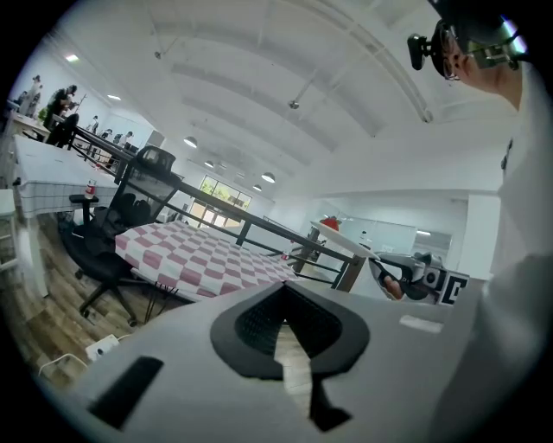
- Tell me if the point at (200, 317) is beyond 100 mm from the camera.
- No.
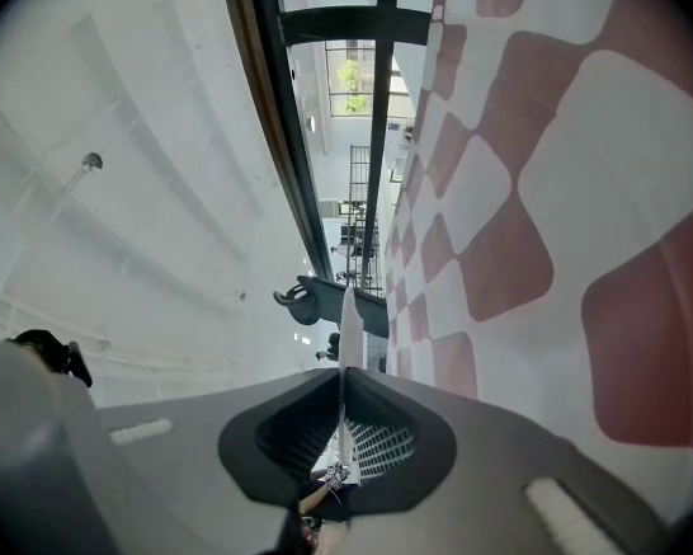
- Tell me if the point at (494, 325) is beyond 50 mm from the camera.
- Yes.
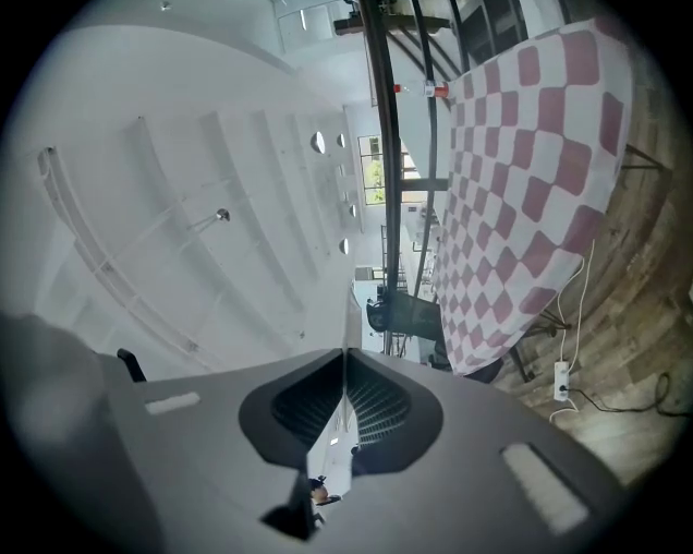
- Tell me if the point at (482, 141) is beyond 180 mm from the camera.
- Yes.
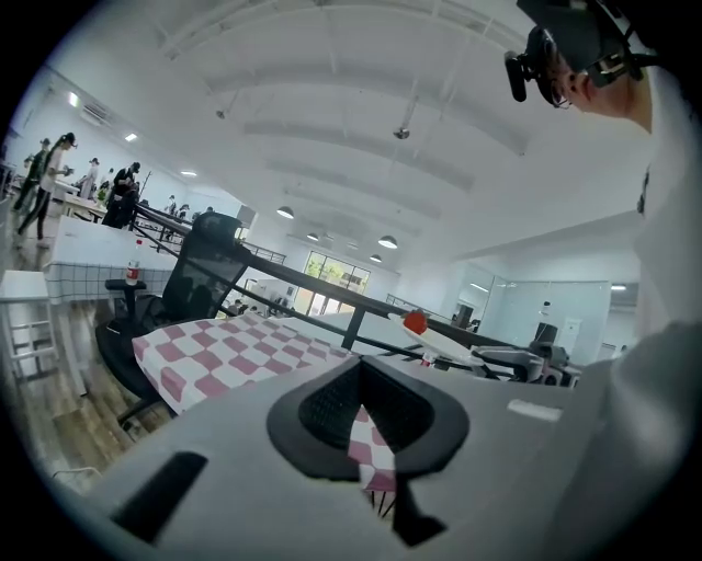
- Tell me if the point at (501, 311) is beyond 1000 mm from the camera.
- Yes.
